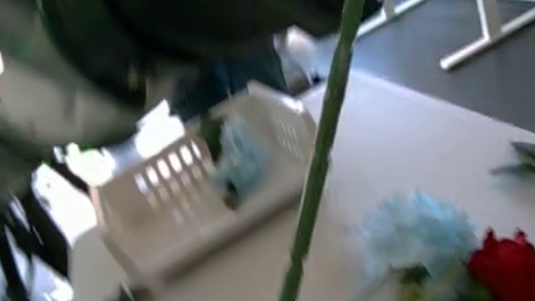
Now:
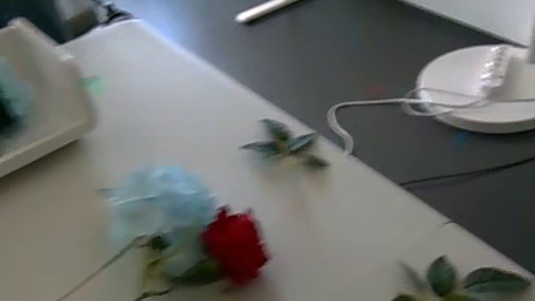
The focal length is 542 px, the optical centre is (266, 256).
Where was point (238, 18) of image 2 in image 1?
[442, 65]
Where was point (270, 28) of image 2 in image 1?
[478, 69]
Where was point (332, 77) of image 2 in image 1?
out of view
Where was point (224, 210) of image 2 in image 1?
[491, 234]
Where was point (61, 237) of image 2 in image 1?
[306, 277]
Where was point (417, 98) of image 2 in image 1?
out of view
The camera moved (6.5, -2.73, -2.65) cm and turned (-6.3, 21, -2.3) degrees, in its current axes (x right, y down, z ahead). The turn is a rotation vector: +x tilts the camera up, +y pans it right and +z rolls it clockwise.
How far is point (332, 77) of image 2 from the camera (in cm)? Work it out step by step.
Match in image 1: out of view, so can't triangulate
Estimated depth ≈ 231.7 cm
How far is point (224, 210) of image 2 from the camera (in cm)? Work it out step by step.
Match in image 1: (491, 234)
Lens distortion: small
With the camera's turn undone = (491, 234) rotated by (6.3, -21, 2.3) degrees = (283, 182)
Parallax in x = 283 - 224 = 59 px
Pixels from centre = 283 - 266 = 17 px
Depth = (focal length * move right - pixels from centre * move ahead) / parallax = (542 * 6.5 - 17 * (-2.65)) / 59 = (3523 - (-45.05)) / 59 = 3568.05 / 59 = 60.5 cm
